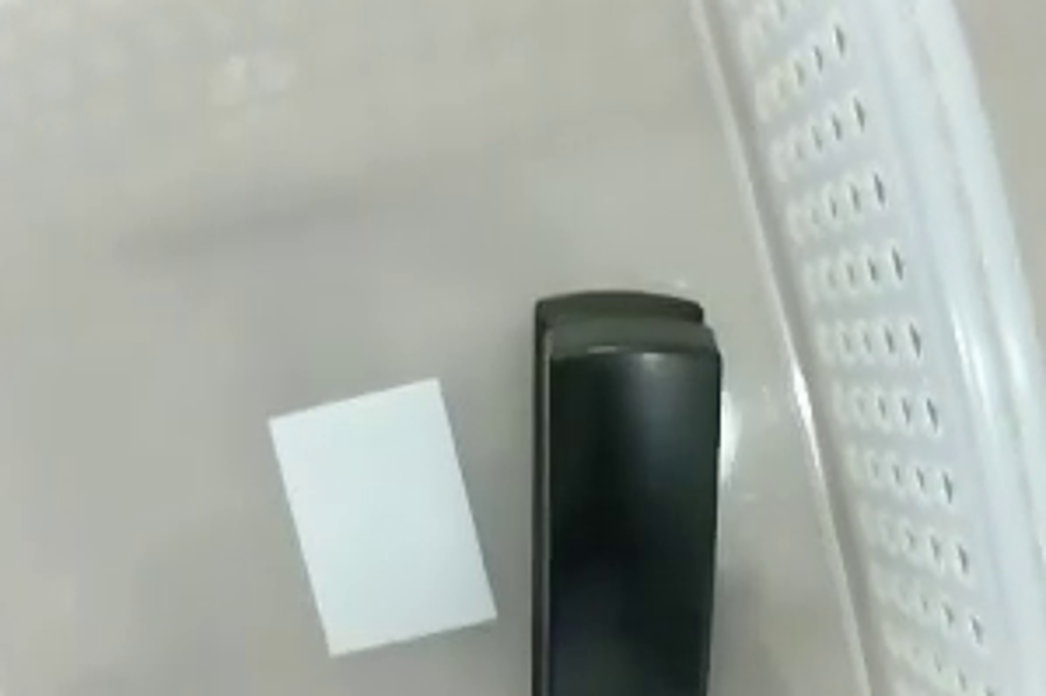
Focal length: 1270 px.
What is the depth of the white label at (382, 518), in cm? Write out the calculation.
Real span: about 4.9 cm
Edge pixels: (353, 401), (412, 639)
Span in pixels = sqrt((412 - 353)^2 + (639 - 401)^2) = 245 px
Distance from the camera = focal length * real span / span in pixels = 1270 * 4.9 / 245 = 25.4 cm
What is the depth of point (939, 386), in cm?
18.6
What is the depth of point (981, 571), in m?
0.189
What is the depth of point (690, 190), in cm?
24.5
